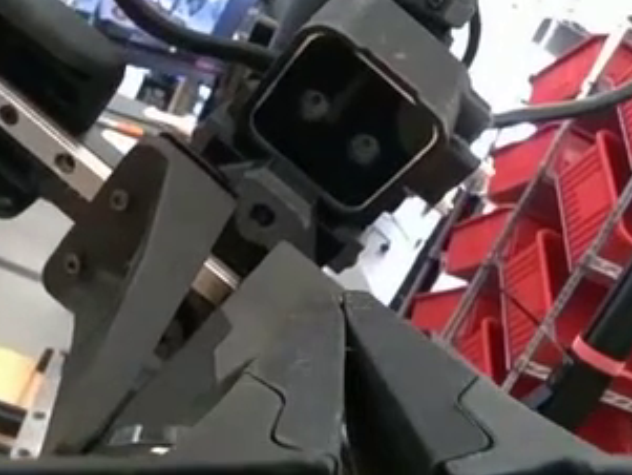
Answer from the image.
Q: Can you tell me whether the spot at x=502, y=368 or the spot at x=458, y=230 is closer to the camera?
A: The spot at x=502, y=368.
Q: Do you think the spot at x=324, y=337 or the spot at x=486, y=354 is closer to the camera?
A: The spot at x=324, y=337.
Q: Measure how far the spot at x=324, y=337 and the spot at x=372, y=64 are from each other. Roughly is fine.
A: 0.1 meters.
Q: Would you say the spot at x=511, y=368 or the spot at x=351, y=448 is farther from the camera?
A: The spot at x=511, y=368.
Q: In this picture, how far from the camera is the spot at x=372, y=64? Roughly is fine.
A: 0.2 meters.
Q: What distance separates the spot at x=511, y=368 from the spot at x=486, y=354? Roughly is fine.
A: 0.2 meters.
Q: Measure how far the spot at x=458, y=230 and the spot at x=502, y=368 are from each other. Roughly is fine.
A: 0.8 meters.
